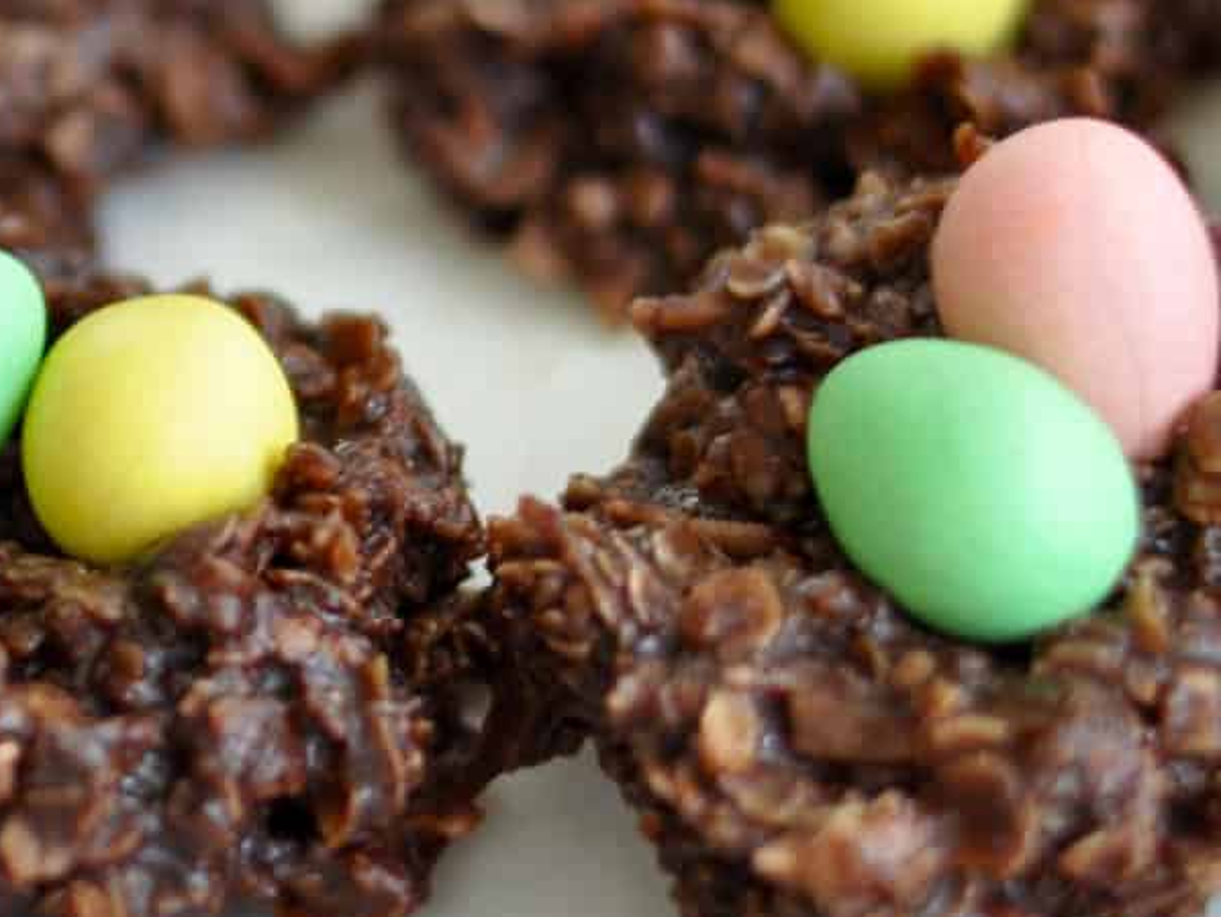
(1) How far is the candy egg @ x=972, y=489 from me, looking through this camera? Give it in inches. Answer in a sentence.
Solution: In camera coordinates, the candy egg @ x=972, y=489 has a depth of 13.8 inches.
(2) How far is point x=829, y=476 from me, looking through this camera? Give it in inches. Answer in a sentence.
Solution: In camera coordinates, point x=829, y=476 has a depth of 14.1 inches.
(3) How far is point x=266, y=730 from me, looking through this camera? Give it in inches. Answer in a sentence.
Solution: In camera coordinates, point x=266, y=730 has a depth of 14.0 inches.
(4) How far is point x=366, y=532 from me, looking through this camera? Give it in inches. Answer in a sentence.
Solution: In camera coordinates, point x=366, y=532 has a depth of 14.4 inches.
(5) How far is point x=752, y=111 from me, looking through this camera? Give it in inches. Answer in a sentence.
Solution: In camera coordinates, point x=752, y=111 has a depth of 15.9 inches.
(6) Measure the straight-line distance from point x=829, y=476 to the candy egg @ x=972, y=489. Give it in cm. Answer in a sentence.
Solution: From point x=829, y=476 to the candy egg @ x=972, y=489 it is 1.0 centimeters.
